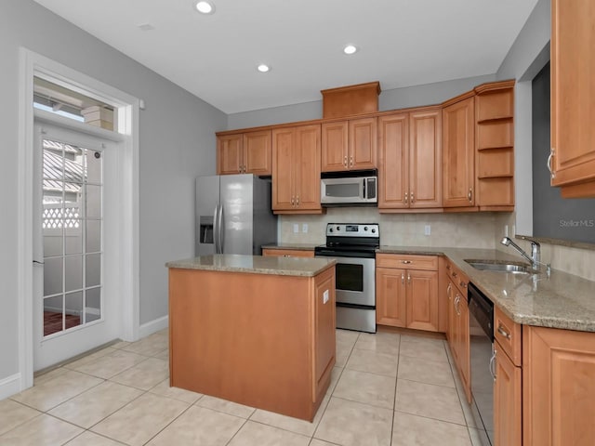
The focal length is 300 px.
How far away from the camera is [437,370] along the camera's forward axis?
2.44 metres

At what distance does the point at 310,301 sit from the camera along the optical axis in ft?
5.90

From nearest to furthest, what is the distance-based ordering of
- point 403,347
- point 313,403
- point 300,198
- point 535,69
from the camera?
1. point 313,403
2. point 535,69
3. point 403,347
4. point 300,198

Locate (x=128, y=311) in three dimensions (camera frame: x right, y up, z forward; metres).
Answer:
(-1.72, -0.90, 3.01)

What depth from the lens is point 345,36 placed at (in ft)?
8.66

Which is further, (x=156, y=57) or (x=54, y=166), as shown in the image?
(x=156, y=57)

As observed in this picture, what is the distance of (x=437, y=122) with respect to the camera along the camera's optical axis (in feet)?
10.7

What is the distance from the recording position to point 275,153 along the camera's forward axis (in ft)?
13.1

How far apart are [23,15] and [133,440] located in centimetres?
296

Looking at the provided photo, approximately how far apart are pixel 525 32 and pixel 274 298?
292 cm

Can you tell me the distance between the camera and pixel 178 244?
141 inches

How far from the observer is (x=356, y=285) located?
10.9 ft

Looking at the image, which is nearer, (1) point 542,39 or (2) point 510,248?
(1) point 542,39

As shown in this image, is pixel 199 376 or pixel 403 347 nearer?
pixel 199 376

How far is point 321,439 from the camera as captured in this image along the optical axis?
1658 millimetres

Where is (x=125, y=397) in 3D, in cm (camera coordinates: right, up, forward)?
(-119, -121, 206)

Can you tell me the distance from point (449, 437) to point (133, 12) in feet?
12.0

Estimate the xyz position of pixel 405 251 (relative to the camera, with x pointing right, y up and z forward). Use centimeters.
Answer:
(115, -30, 316)

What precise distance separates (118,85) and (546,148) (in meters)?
3.81

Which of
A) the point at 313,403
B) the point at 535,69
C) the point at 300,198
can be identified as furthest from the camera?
the point at 300,198

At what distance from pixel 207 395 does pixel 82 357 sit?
1420 millimetres

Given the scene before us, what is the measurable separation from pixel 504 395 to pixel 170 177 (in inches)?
137

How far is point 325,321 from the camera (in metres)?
2.06
